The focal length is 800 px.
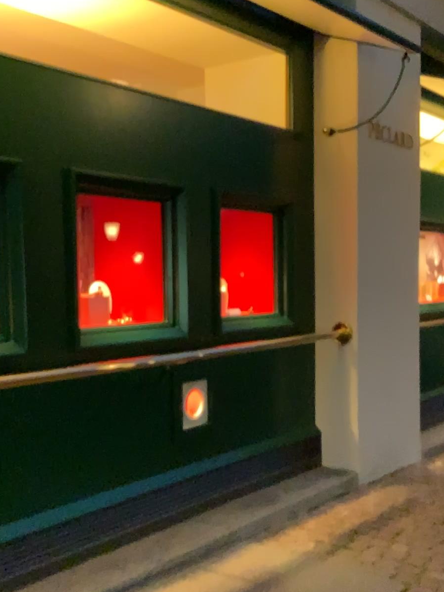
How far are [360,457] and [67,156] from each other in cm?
258

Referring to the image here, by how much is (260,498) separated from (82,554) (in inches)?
51.2

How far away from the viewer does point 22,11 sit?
13.6ft

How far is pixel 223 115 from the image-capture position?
4.45 metres

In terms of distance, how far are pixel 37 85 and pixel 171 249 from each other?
3.74ft

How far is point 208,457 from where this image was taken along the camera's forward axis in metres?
4.34

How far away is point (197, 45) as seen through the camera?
454 cm

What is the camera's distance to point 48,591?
3.15m

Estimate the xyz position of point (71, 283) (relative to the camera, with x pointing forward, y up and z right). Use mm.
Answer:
(3478, 55, -653)

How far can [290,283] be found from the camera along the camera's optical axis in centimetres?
498

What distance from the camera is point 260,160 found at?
15.5ft

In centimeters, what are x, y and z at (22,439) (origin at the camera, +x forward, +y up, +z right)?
(329, -59, -82)

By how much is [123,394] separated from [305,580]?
1195mm

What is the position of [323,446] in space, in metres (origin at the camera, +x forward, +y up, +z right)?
(4.92, -0.94, 0.64)

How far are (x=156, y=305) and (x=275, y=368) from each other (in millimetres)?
1044

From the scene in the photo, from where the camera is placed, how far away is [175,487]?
4.06 meters

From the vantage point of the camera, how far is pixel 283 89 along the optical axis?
16.0ft
